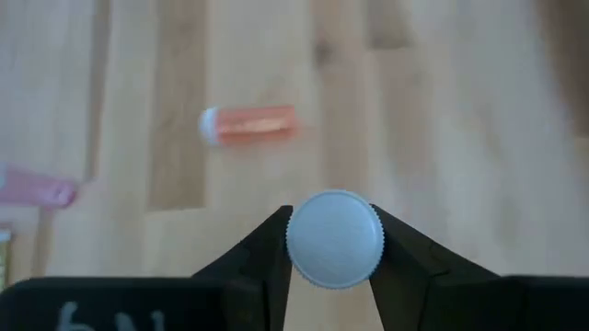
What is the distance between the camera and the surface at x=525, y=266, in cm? 19.1 cm from the camera.
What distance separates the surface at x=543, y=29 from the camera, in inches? It's about 8.9 in away.
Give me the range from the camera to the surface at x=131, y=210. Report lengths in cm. 22.1 cm from the camera.
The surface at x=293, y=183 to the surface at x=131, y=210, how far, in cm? roughly 12.3 cm
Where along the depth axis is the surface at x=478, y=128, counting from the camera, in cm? Somewhere near 21.4 cm.
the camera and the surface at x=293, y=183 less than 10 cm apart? No.
